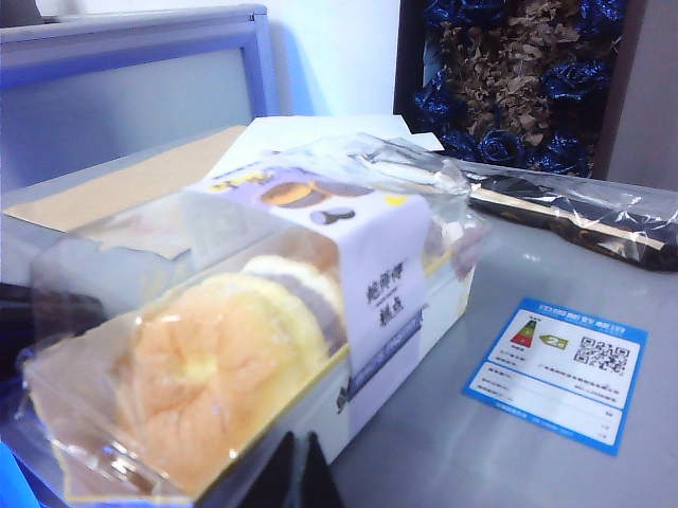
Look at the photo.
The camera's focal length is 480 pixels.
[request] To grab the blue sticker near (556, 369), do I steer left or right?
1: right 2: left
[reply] 1: right
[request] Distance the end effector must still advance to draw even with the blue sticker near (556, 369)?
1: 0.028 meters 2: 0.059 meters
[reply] 2: 0.059 meters
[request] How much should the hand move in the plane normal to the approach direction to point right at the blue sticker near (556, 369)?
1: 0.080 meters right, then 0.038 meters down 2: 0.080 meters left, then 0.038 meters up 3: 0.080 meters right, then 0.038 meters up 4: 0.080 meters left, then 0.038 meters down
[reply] 1: 0.080 meters right, then 0.038 meters down
